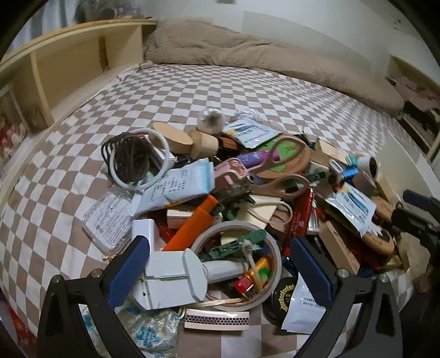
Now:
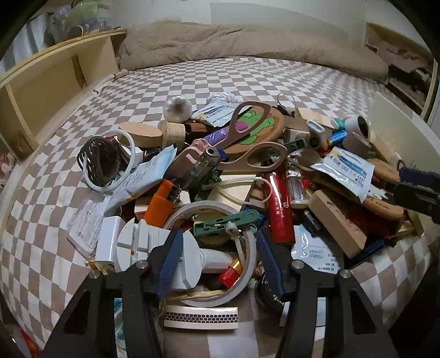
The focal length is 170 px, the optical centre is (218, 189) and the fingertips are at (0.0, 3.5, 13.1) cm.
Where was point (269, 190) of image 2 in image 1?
[289, 214]
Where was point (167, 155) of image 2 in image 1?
[203, 168]
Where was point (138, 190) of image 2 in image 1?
[179, 199]
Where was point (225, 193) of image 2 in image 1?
[254, 212]
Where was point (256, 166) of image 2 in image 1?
[281, 192]
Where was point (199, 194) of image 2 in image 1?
[231, 210]
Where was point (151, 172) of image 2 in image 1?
[193, 184]
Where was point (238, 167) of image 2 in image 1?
[265, 190]
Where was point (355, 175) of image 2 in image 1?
[359, 212]
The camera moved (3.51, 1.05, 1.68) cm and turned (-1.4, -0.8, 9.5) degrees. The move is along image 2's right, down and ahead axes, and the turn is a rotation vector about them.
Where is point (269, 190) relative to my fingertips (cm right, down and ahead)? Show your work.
Match in image 1: (289, 214)
Lens distortion: too large to triangulate
Depth ≈ 15.2 cm
Right of the camera ≈ 4.7 cm
Down from the camera ≈ 0.2 cm
Offset = (right, down, depth) - fingertips = (4.7, 0.2, 15.2) - (0.0, 3.5, 13.1) = (4.7, -3.3, 2.1) cm
Between the fingers? no
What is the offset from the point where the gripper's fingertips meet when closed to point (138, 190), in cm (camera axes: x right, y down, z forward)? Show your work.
Match in image 1: (179, 199)
Lens distortion: too large to triangulate
Depth ≈ 14.4 cm
Right of the camera ≈ -7.3 cm
Down from the camera ≈ 0.2 cm
Offset = (right, down, depth) - fingertips = (-7.3, 0.2, 14.4) - (0.0, 3.5, 13.1) = (-7.3, -3.3, 1.3) cm
Between the fingers? no
